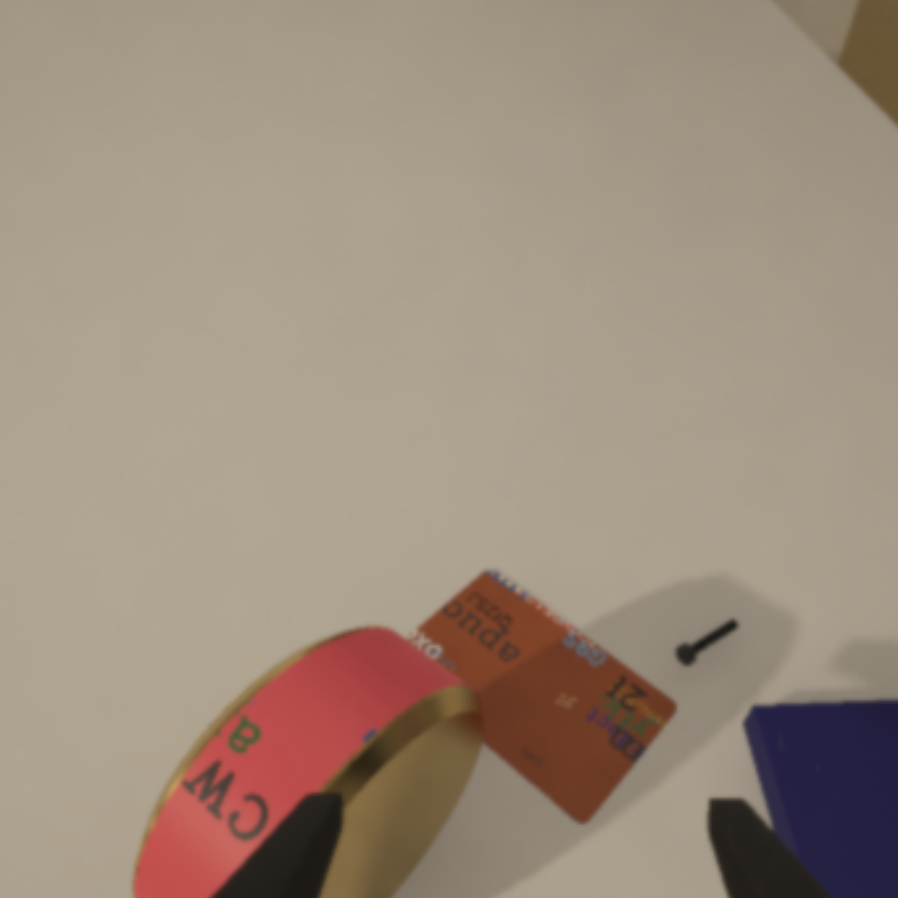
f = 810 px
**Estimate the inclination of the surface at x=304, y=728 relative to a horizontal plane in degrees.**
2 degrees

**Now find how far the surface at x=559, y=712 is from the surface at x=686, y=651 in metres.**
0.049 meters

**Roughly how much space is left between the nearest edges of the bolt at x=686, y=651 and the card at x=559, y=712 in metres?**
0.014 meters

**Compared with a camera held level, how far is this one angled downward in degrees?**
43 degrees

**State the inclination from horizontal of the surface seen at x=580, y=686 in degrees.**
0 degrees

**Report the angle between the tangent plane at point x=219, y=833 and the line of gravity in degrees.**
54 degrees

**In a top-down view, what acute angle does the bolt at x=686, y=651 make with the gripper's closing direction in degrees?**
36 degrees

